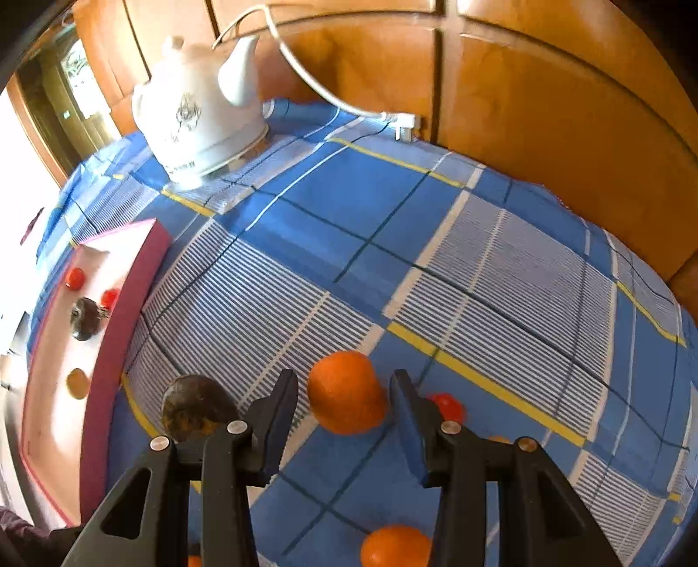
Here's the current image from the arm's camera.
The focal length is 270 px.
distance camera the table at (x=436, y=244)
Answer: 0.187 metres
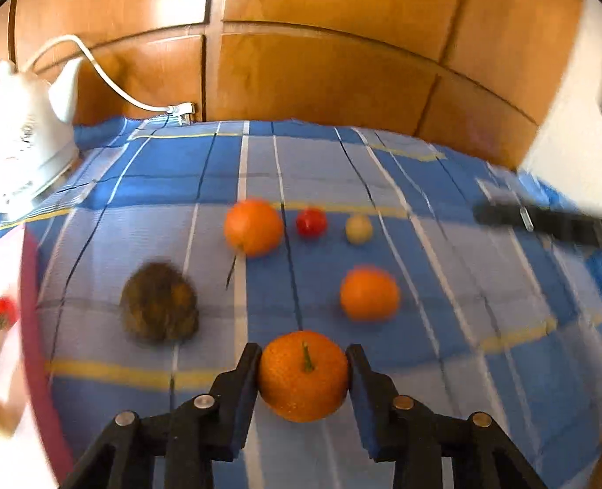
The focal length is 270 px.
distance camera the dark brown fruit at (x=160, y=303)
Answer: 0.130 metres
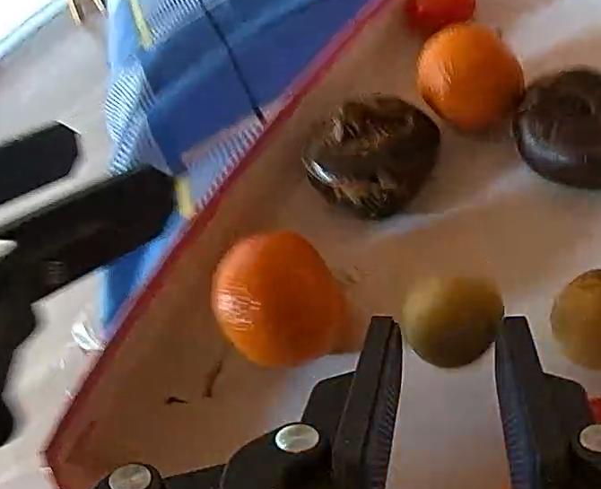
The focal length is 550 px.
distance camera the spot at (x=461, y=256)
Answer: 0.174 metres
